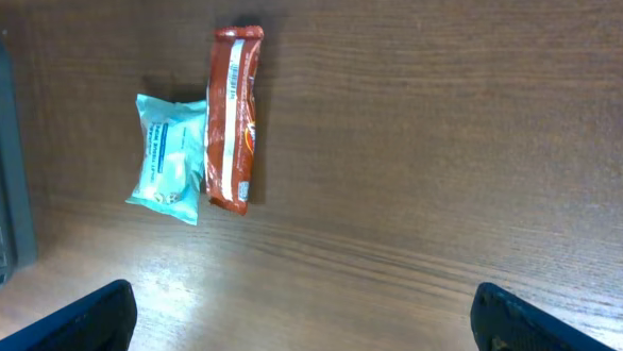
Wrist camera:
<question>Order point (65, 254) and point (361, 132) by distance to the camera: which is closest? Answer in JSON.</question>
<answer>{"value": "point (361, 132)"}</answer>
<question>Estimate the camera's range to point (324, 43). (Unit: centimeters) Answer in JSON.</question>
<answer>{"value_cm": 30.1}</answer>
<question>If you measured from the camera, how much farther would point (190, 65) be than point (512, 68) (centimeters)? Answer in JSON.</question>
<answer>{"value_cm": 9.4}</answer>
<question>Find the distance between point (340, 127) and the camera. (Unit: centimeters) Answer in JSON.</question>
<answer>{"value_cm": 30.9}</answer>
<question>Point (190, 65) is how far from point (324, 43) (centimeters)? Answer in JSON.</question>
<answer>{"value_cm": 14.5}</answer>
